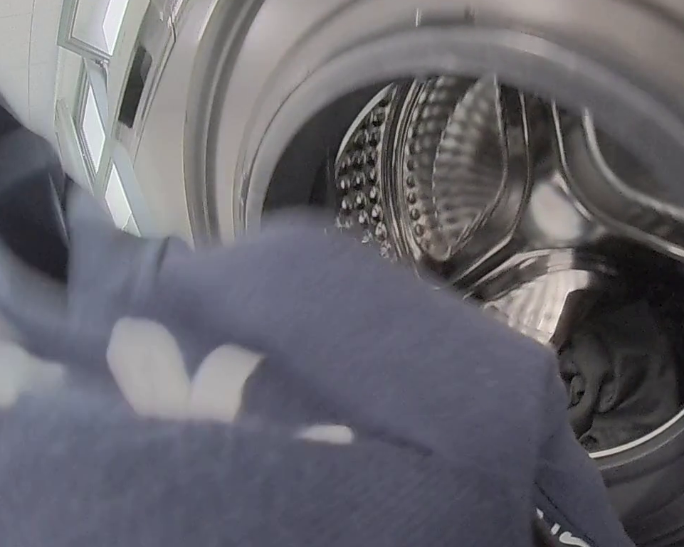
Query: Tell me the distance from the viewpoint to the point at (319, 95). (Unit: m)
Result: Close to 0.16 m.
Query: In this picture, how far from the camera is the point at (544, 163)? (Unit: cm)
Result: Estimated at 34 cm.
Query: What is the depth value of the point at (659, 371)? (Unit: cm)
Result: I'd say 21 cm.
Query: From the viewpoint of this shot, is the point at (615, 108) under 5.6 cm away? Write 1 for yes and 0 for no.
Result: 0
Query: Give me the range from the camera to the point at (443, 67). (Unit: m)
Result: I'd estimate 0.11 m.
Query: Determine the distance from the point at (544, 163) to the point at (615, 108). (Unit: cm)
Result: The distance is about 30 cm.
